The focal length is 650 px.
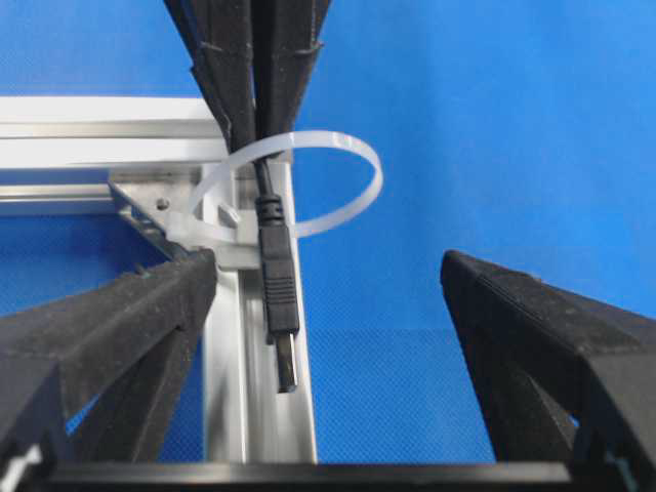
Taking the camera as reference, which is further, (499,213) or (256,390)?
(499,213)

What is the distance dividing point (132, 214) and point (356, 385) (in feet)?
0.306

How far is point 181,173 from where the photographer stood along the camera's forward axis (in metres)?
0.218

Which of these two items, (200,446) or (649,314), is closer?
(200,446)

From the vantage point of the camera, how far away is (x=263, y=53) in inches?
6.41

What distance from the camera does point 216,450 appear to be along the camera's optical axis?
0.177m

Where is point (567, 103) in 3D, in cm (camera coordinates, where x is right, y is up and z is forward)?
(11.3, 6.3, 29.3)

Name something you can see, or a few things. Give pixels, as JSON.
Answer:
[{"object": "wire", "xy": [279, 297]}]

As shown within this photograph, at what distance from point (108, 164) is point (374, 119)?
113 millimetres

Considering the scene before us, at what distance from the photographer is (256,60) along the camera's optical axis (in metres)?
0.166

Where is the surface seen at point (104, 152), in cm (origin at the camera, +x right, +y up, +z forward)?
(-6.9, 2.9, 21.2)

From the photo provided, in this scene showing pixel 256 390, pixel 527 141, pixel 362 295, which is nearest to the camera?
pixel 256 390

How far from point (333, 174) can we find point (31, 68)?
0.129m

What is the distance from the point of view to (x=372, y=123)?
27.1 cm

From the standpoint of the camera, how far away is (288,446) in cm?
17.9

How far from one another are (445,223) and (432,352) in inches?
2.10

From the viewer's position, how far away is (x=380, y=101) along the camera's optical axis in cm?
27.8

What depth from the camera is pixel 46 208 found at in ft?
0.741
